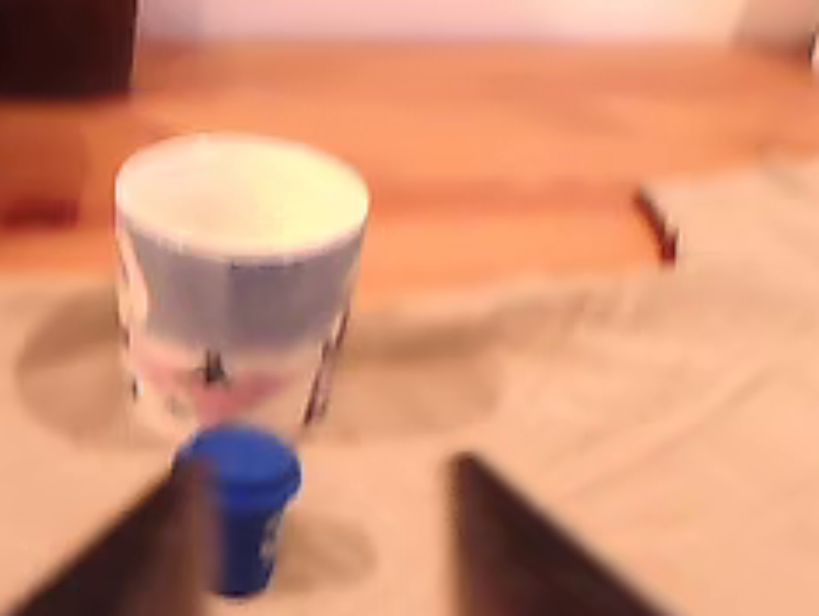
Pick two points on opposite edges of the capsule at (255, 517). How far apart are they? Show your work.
Real size ≈ 4.5 cm
Endpoints: (231, 425), (272, 581)
Apparent size = √((272 − 231)² + (581 − 425)²) = 161 px
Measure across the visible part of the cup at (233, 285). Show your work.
Real size ≈ 7.5 cm
Endpoints: (117, 285), (355, 285)
Apparent size = 355 − 117 = 238 px
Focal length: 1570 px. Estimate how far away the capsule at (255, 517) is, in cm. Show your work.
Depth = focal length × real size ÷ apparent size = 1570 × 4.5 ÷ 161 = 43.9 cm
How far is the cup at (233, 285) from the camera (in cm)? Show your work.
Depth = focal length × real size ÷ apparent size = 1570 × 7.5 ÷ 238 = 49.5 cm
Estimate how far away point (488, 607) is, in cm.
10.5
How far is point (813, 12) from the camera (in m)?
0.952
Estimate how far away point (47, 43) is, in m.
0.753
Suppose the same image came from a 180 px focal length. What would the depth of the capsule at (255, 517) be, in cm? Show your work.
Depth = focal length × real size ÷ apparent size = 180 × 4.5 ÷ 161 = 5.0 cm
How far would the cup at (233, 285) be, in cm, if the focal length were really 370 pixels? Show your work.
Depth = focal length × real size ÷ apparent size = 370 × 7.5 ÷ 238 = 11.7 cm
